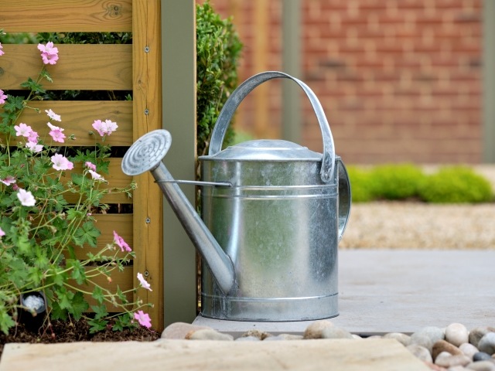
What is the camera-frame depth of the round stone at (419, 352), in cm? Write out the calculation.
Opposite edges: (408, 345), (432, 361)
Actual size parallel to the image plane ≈ 8.2 cm
Size in the image = √((432 − 408)² + (361 − 345)²) = 29 px
Focal length ≈ 1320 px
Distance = focal length × actual size / size in the image = 1320 × 8.2 / 29 = 373.2 cm
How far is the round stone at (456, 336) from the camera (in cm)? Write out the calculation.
Opposite edges: (444, 334), (469, 334)
Actual size parallel to the image plane ≈ 7.1 cm
Size in the image = 469 − 444 = 25 px
Distance = focal length × actual size / size in the image = 1320 × 7.1 / 25 = 374.9 cm
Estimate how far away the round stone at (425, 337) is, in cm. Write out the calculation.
Opposite edges: (410, 338), (444, 338)
Actual size parallel to the image plane ≈ 9.8 cm
Size in the image = 444 − 410 = 34 px
Distance = focal length × actual size / size in the image = 1320 × 9.8 / 34 = 380.5 cm
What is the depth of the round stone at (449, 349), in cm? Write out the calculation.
Opposite edges: (432, 357), (461, 351)
Actual size parallel to the image plane ≈ 8.4 cm
Size in the image = √((461 − 432)² + (357 − 351)²) = 30 px
Distance = focal length × actual size / size in the image = 1320 × 8.4 / 30 = 369.6 cm
